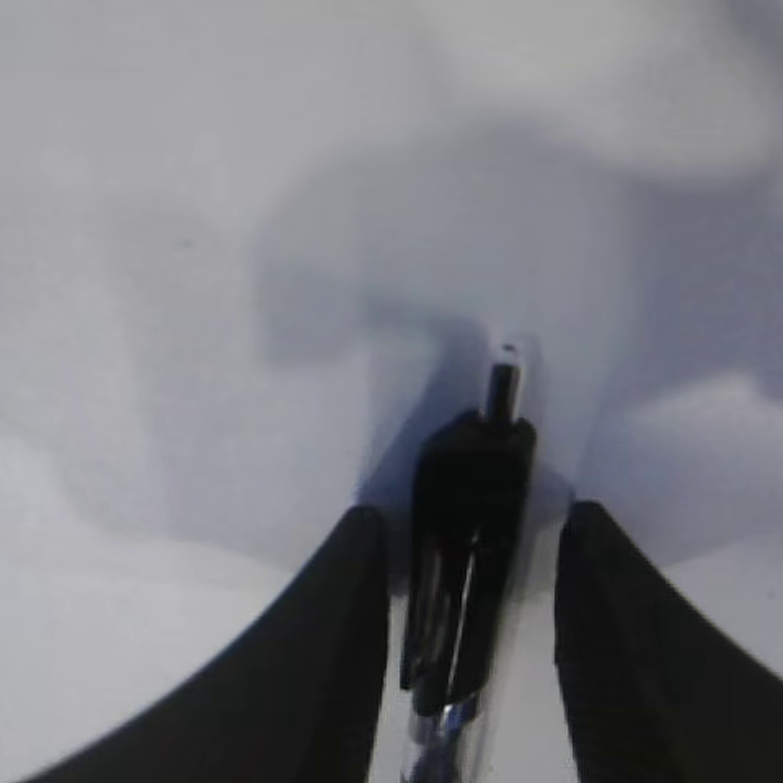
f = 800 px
alignment offset from the gripper axis to the pen located at (472, 473) = 1 millimetre to the right, 15 millimetres up
